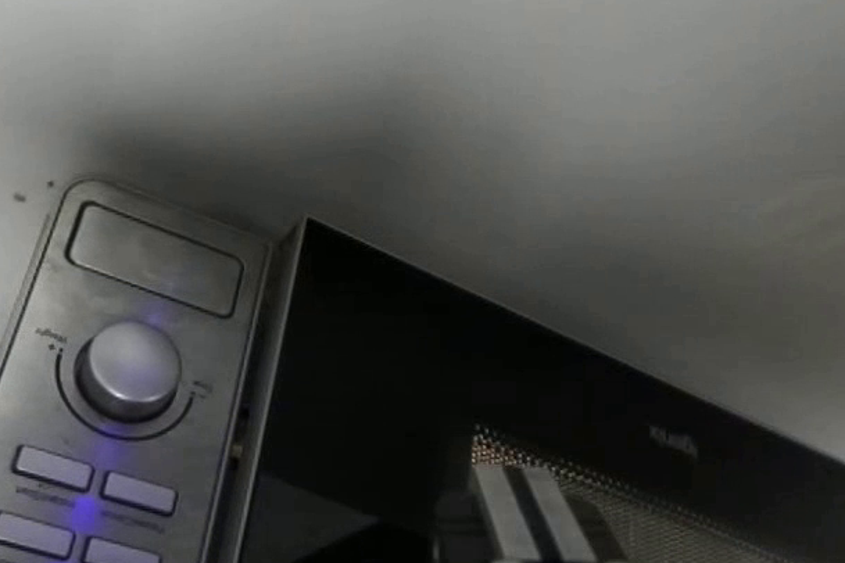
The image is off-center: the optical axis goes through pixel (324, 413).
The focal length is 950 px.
> The camera defines the axes x right, y down, z forward. What's the position of the round knob relative to it in cm?
(-6.1, -1.4, 30.1)
